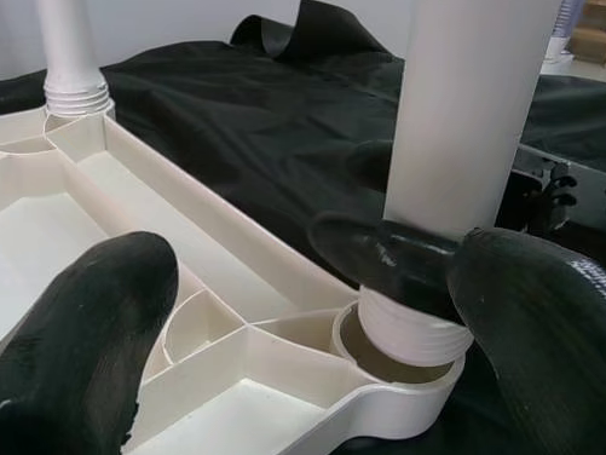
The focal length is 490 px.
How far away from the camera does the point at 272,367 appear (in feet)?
0.731

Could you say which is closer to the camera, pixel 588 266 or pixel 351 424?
pixel 588 266

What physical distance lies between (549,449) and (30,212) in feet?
1.182

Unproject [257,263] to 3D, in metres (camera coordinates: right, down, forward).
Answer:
(-0.027, 0.021, 0.292)

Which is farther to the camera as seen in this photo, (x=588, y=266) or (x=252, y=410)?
(x=252, y=410)

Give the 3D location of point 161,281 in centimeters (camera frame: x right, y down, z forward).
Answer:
(-2.6, 1.0, 9.0)

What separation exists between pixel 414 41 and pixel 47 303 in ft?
0.427

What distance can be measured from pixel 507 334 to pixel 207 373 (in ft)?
0.516

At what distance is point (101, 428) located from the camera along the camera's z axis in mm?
63

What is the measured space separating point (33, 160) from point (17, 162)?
0.012 meters

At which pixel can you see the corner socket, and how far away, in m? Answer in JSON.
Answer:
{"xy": [398, 386], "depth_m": 0.210}

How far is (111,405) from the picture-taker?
0.219 feet

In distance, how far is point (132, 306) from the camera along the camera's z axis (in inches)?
3.02

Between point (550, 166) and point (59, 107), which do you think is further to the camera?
point (59, 107)

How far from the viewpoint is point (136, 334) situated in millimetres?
78

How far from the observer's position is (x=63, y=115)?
386mm

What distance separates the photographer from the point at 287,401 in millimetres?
221

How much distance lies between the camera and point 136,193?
36.4 cm
